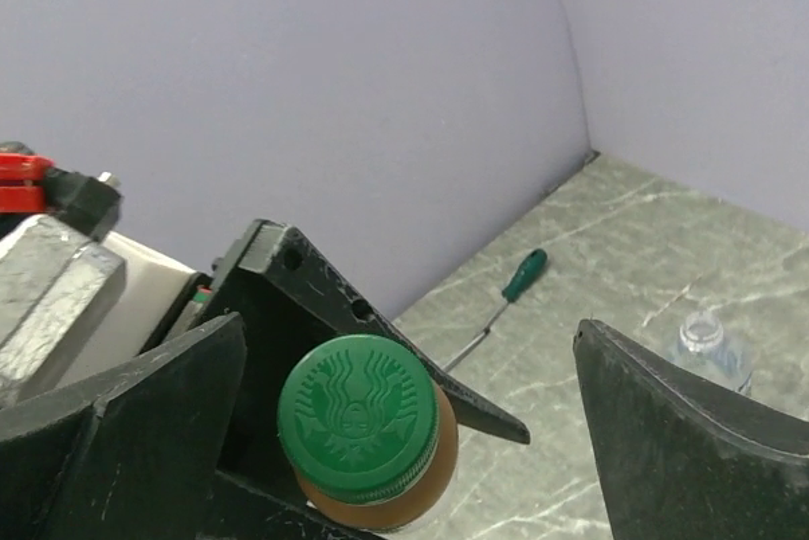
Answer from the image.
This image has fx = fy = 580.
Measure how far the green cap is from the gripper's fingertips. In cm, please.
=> 2.3 centimetres.
